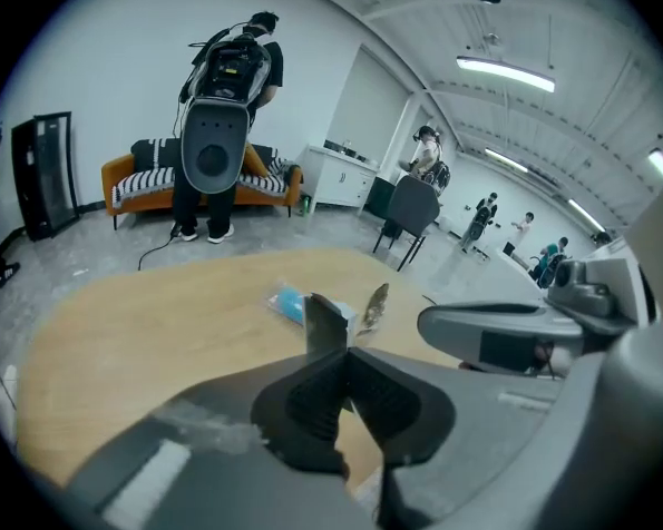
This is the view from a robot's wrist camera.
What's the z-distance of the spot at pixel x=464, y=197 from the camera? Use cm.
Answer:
406.3
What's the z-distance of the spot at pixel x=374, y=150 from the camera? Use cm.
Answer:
269.0
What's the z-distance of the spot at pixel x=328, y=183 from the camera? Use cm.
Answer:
194.9
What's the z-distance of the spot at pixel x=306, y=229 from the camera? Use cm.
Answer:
167.6
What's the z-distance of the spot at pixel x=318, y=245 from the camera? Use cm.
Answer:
148.3
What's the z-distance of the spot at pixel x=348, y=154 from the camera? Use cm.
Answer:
246.8
